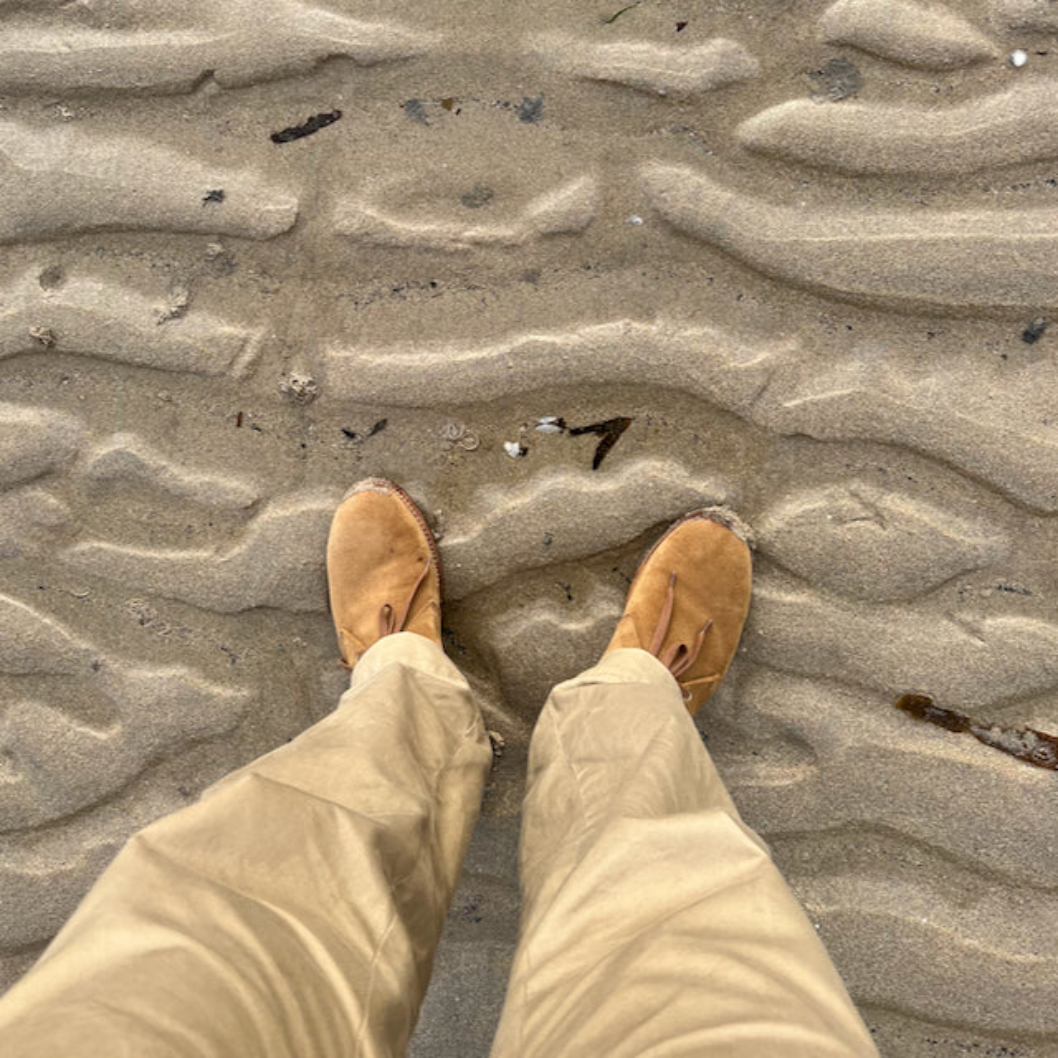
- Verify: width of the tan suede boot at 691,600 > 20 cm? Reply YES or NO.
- NO
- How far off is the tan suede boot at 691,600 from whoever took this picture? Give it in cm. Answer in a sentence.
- Measured from the camera, the tan suede boot at 691,600 is 84.0 cm away.
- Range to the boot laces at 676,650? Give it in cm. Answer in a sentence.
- From the lens, the boot laces at 676,650 is about 83.9 cm away.
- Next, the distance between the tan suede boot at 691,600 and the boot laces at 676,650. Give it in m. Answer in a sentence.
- Taking depth into account, the tan suede boot at 691,600 and the boot laces at 676,650 are 0.042 m apart.
